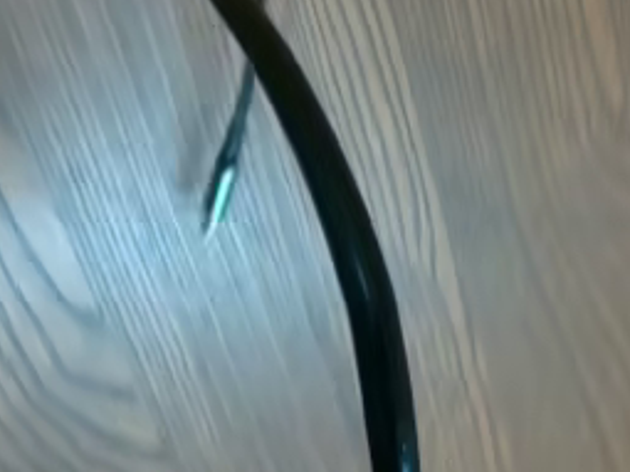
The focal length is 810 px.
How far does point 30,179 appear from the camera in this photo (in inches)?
12.67

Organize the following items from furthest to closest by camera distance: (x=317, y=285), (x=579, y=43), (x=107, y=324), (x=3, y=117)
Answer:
(x=579, y=43) → (x=317, y=285) → (x=107, y=324) → (x=3, y=117)

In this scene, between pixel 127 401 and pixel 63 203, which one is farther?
pixel 127 401

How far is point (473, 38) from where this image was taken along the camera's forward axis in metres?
0.38

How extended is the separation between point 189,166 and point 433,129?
0.380 feet

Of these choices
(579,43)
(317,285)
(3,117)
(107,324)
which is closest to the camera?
(3,117)

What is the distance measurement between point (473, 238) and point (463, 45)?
0.09 metres

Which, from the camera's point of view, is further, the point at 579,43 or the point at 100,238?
the point at 579,43

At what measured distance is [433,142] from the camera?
1.247ft

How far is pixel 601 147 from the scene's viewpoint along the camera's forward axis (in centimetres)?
41.8

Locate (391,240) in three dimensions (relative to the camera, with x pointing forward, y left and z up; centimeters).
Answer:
(38.1, -3.7, -0.2)

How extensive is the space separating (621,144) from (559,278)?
8.0 cm

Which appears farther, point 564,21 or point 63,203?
point 564,21

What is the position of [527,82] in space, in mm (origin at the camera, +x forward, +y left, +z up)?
(393, -106, 76)

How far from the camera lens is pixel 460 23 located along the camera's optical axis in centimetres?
37.3

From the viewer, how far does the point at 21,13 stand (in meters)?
0.31

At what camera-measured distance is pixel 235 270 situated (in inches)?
14.06

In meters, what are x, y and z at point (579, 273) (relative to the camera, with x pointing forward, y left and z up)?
(0.428, -0.146, -0.020)

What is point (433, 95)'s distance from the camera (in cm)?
37.5

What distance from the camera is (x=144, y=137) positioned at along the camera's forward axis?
1.093 ft

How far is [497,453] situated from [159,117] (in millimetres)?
252

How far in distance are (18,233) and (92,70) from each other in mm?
69

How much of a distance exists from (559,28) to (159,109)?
200mm
